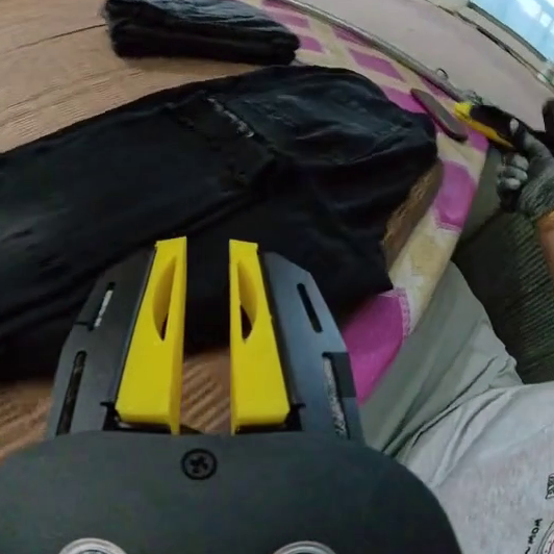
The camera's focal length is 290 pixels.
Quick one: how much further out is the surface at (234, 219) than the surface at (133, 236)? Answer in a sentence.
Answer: The surface at (234, 219) sits 37 mm further back.
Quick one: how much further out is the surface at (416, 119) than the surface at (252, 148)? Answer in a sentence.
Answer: The surface at (416, 119) sits 165 mm further back.
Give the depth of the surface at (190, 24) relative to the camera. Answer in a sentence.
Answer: It's 372 mm away.
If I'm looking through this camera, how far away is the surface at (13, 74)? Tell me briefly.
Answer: Somewhere near 291 mm.
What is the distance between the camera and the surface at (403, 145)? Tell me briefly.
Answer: Approximately 375 mm.
